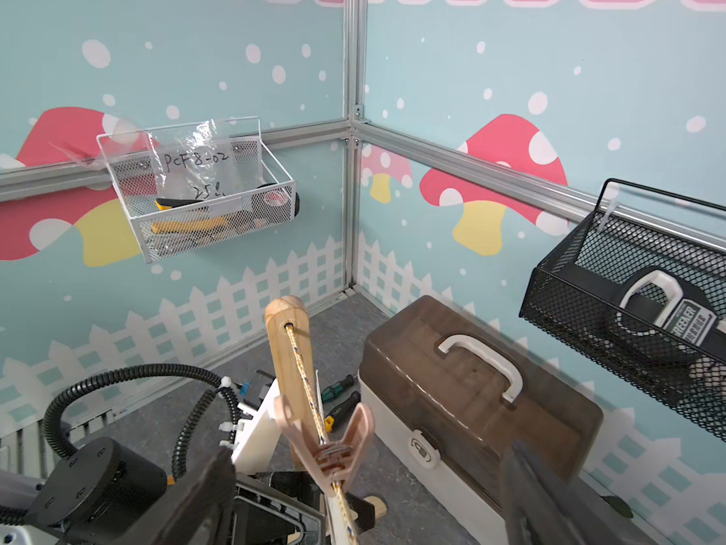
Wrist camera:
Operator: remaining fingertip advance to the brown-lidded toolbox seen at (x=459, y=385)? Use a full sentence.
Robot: Along where the gripper points, the separation between its tips and the brown-lidded toolbox seen at (x=459, y=385) is 29.5 centimetres.
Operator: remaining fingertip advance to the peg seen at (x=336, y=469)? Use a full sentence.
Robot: Along where the gripper points, the separation between its tips and the peg seen at (x=336, y=469) is 5.1 centimetres.
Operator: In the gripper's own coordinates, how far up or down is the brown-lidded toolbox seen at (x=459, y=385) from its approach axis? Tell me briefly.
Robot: Shift 23.9 centimetres down.
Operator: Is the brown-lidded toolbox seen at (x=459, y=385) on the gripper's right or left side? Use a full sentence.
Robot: The lateral correction needed for the brown-lidded toolbox seen at (x=459, y=385) is to the right.
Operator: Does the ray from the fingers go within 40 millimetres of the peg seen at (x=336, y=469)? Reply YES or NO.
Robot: NO.
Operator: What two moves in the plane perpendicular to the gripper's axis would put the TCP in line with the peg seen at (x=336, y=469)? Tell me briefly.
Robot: You'd move 1.5 centimetres left and 7.0 centimetres down.
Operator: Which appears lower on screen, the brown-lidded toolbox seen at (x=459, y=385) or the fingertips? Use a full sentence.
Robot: The fingertips are lower in the shot.
